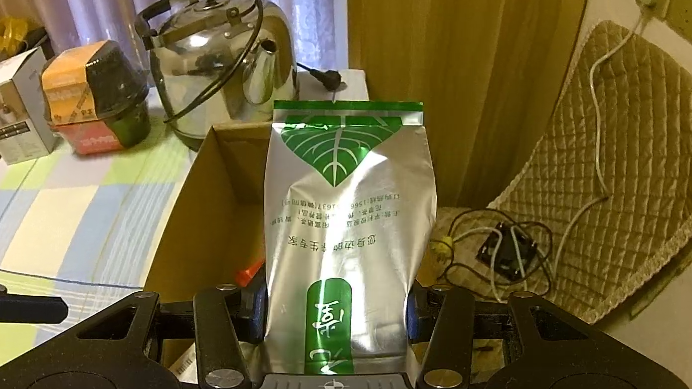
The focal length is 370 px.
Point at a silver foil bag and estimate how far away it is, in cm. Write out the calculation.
Position in the image: (349, 175)
Opposite edges: (265, 236), (428, 238)
Span in pixels = √((428 − 265)² + (238 − 236)²) = 163 px
Actual span ≈ 5.5 cm
Depth = focal length × actual span ÷ span in pixels = 370 × 5.5 ÷ 163 = 12.5 cm
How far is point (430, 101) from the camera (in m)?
0.78
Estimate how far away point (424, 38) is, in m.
0.66
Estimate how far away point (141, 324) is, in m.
0.07
